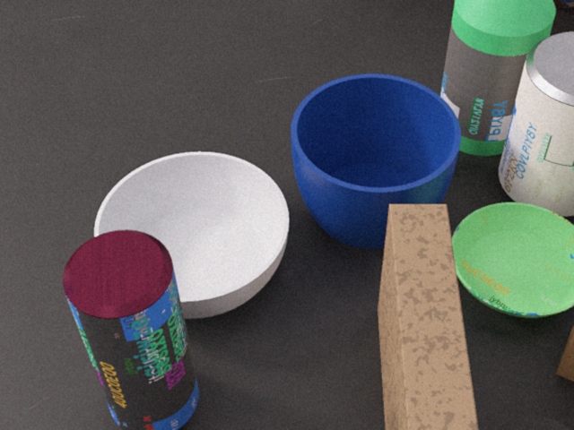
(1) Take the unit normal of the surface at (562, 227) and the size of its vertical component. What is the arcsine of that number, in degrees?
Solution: around 27 degrees
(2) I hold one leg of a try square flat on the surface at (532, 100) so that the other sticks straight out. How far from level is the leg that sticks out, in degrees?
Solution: around 0 degrees
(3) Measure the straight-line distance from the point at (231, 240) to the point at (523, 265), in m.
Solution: around 0.197 meters
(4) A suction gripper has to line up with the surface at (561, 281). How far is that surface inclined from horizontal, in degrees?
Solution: around 0 degrees
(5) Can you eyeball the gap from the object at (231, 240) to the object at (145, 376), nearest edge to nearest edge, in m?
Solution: around 0.017 meters
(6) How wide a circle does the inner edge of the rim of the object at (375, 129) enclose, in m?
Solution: around 0.103 meters
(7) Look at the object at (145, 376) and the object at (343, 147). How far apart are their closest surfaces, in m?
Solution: around 0.126 meters
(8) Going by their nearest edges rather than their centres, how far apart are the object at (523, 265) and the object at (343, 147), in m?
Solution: around 0.018 meters
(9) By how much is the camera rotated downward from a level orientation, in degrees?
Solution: around 50 degrees
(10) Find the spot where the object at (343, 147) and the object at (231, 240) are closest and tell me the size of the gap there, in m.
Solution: around 0.014 meters
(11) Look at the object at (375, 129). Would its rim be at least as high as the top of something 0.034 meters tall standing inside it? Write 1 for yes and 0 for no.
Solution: 1
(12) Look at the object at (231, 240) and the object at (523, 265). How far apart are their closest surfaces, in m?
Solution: around 0.107 meters
